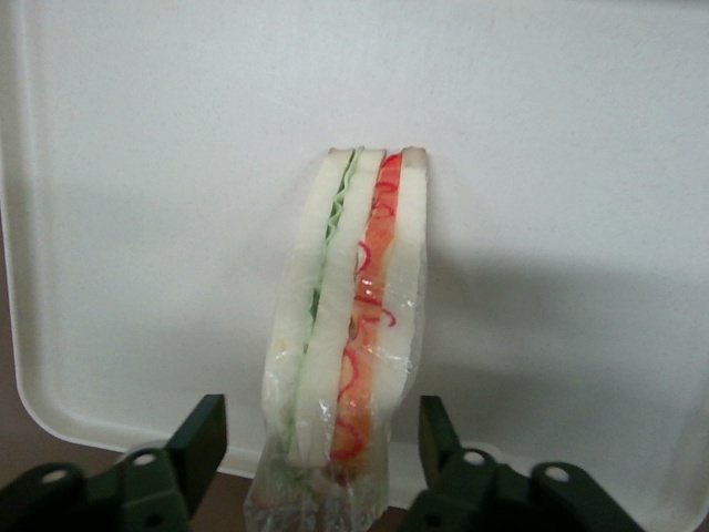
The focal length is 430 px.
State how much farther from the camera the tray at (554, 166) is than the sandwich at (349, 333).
5.1cm.

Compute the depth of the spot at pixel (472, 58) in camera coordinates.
18.7cm.

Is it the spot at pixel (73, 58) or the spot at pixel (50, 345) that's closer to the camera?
The spot at pixel (73, 58).

